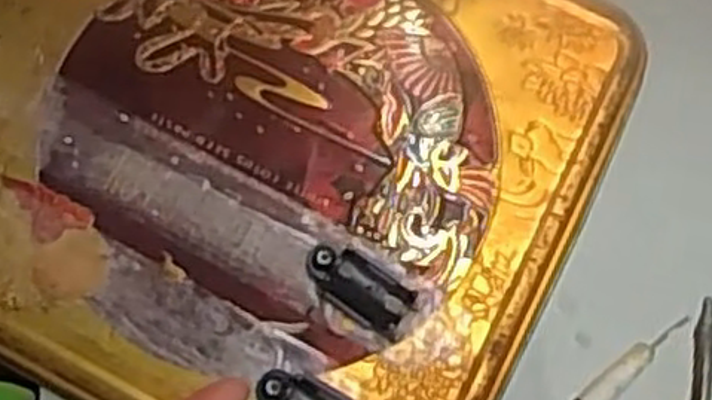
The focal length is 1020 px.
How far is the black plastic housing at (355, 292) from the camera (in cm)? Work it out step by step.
Opposite edges: (308, 253), (404, 320)
True size ≈ 3.6 cm
Apparent size = √((404 - 308)² + (320 - 253)²) = 117 px
Distance = focal length × true size / apparent size = 1020 × 3.6 / 117 = 31.4 cm
